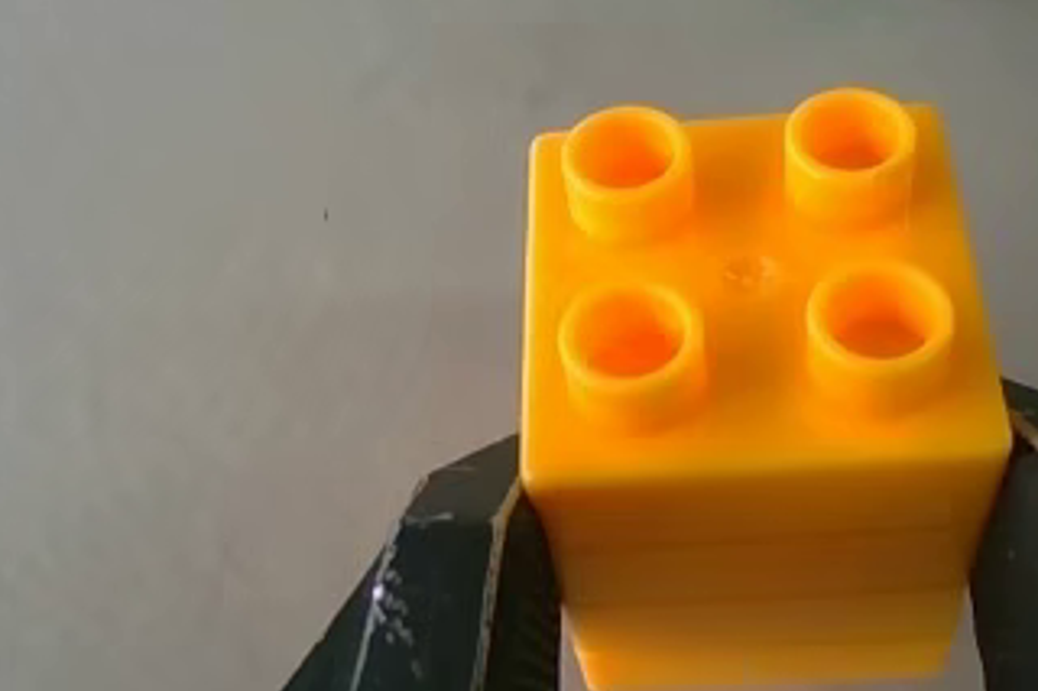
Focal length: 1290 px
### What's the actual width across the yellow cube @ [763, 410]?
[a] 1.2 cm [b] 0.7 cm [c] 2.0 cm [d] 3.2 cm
d

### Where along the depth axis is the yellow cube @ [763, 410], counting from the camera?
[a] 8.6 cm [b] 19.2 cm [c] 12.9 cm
a

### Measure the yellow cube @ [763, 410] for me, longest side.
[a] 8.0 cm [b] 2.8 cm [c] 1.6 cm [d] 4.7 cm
d

